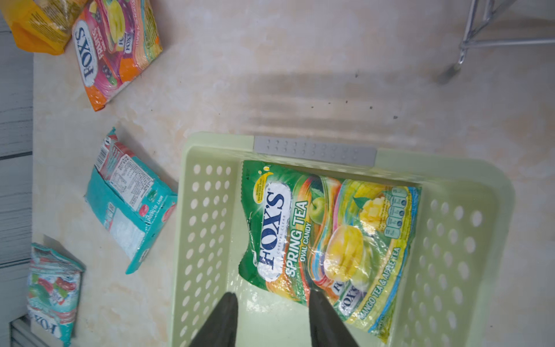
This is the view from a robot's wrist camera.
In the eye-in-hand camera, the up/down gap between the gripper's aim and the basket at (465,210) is 2.0 centimeters up.
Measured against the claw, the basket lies right.
